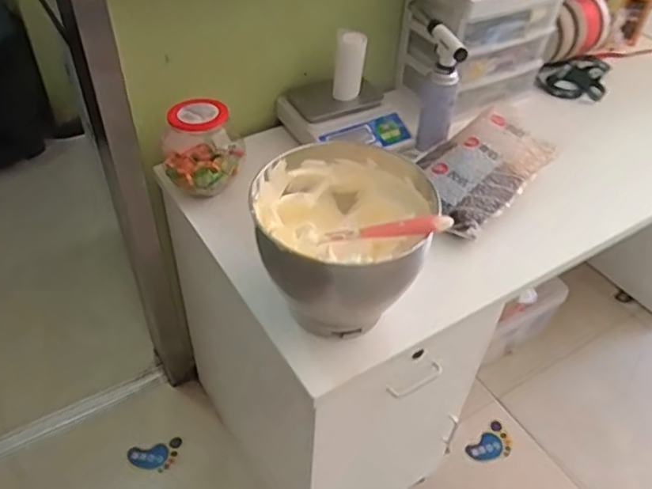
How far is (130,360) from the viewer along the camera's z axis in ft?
6.29

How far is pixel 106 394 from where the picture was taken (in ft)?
5.45

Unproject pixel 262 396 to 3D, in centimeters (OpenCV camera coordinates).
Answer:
(-17.1, 40.7, 155.4)

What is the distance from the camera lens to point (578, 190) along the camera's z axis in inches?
46.01

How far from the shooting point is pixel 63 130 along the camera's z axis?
2.51m

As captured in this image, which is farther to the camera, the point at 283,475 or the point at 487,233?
the point at 283,475

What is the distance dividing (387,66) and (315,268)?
29.18 inches

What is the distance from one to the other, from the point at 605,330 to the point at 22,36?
2.40 meters

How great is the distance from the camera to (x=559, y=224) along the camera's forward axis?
107.0 cm

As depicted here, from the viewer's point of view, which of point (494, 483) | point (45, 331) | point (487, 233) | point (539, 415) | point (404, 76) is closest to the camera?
point (487, 233)

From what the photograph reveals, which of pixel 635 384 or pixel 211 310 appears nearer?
pixel 211 310

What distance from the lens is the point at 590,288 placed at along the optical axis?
2026 mm

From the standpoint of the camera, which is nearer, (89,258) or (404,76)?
(404,76)

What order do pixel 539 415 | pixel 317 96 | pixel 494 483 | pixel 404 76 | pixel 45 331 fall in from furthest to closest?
pixel 45 331 > pixel 539 415 > pixel 494 483 > pixel 404 76 > pixel 317 96

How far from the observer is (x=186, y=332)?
167.3 cm

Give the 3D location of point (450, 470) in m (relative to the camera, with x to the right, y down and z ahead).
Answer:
(0.331, 0.601, 1.558)

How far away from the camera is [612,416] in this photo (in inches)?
68.44

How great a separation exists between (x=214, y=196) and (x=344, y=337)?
0.42m

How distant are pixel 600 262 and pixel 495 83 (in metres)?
0.92

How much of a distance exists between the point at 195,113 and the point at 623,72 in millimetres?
1113

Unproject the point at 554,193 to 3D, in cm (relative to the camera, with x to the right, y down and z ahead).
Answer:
(44.5, -9.9, 114.7)

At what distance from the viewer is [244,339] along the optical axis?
158.3 centimetres

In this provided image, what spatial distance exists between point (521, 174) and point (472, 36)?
0.33m
